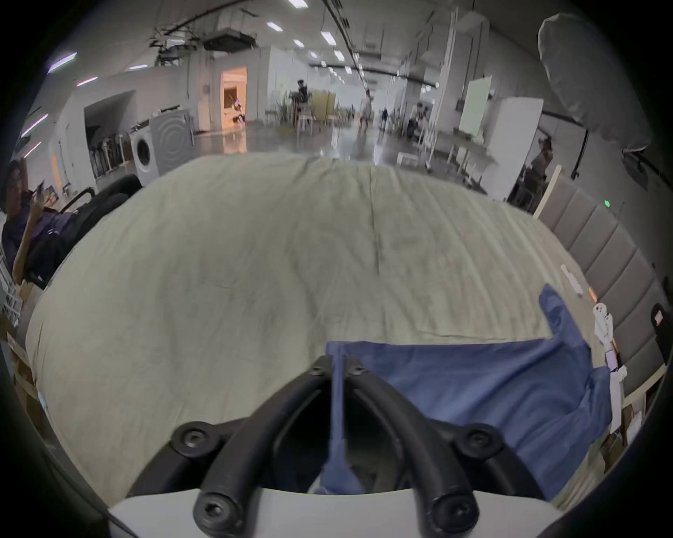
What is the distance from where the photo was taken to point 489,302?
0.276 m

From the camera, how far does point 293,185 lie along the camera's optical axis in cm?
49.6

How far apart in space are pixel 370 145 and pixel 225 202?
167.64 inches

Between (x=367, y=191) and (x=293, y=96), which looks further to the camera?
(x=293, y=96)

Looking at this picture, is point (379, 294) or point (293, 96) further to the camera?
point (293, 96)

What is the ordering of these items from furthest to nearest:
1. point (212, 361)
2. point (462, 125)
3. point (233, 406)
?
point (462, 125)
point (212, 361)
point (233, 406)

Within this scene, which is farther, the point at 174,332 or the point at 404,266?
the point at 404,266

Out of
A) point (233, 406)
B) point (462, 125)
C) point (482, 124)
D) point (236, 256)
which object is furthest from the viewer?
point (462, 125)

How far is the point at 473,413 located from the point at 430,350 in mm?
95

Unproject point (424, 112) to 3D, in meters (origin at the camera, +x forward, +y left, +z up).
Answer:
(4.718, -2.833, 5.092)

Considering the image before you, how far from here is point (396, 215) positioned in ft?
1.437

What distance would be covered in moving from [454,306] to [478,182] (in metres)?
3.692

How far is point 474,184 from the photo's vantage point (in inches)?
107.53

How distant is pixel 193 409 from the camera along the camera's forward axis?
0.131 metres

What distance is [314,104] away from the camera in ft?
15.784

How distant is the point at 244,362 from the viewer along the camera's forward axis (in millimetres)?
180

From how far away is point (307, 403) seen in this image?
0.068 m

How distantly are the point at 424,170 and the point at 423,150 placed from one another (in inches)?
96.39

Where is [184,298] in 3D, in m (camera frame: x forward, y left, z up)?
(0.219, 0.207, -0.039)

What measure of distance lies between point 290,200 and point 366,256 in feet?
0.774

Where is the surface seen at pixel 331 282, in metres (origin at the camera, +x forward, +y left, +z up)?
(0.271, 0.008, -0.017)

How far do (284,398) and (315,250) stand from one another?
0.860 feet

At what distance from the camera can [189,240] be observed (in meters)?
0.303
